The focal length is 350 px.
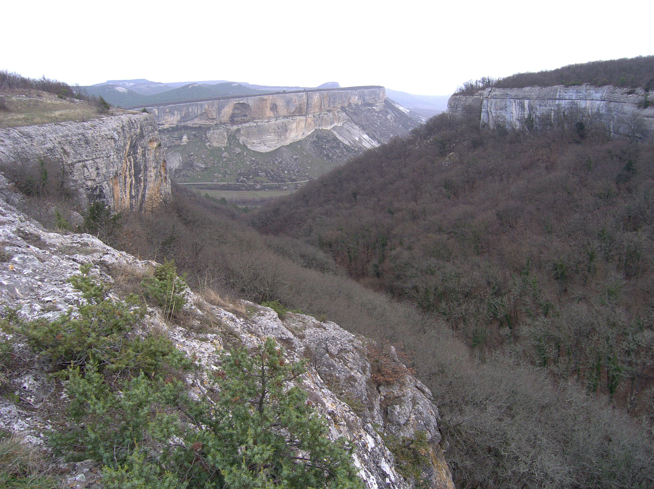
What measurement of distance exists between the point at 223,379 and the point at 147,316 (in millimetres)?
2523

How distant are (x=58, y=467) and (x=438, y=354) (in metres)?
16.1

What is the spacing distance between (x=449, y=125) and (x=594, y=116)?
23427 millimetres

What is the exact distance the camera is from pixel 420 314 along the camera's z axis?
93.9 ft

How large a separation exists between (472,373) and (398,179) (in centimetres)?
4542

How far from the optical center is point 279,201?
6300 centimetres

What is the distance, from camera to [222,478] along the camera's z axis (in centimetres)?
350

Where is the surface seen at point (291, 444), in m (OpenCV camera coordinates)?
(-0.39, 2.18, 3.83)

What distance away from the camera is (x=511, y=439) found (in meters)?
11.5

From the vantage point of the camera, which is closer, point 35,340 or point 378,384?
point 35,340

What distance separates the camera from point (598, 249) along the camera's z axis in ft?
94.1

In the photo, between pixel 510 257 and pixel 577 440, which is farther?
pixel 510 257

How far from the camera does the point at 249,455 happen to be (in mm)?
3303

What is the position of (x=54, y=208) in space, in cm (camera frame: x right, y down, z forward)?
(-1105, -148, 1430)

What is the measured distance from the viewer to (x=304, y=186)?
6775 centimetres

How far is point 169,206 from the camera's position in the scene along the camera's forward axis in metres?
34.5

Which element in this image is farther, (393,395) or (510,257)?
(510,257)

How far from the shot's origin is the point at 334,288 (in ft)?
86.2

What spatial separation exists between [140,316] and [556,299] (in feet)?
100

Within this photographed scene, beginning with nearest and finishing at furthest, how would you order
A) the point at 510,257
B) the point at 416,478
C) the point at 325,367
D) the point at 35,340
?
the point at 35,340 < the point at 416,478 < the point at 325,367 < the point at 510,257

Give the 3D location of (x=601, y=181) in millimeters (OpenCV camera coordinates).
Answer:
(28067, -6418, 36000)

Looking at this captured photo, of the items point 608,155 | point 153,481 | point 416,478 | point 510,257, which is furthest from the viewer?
point 608,155

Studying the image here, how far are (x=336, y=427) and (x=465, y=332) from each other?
24234 mm
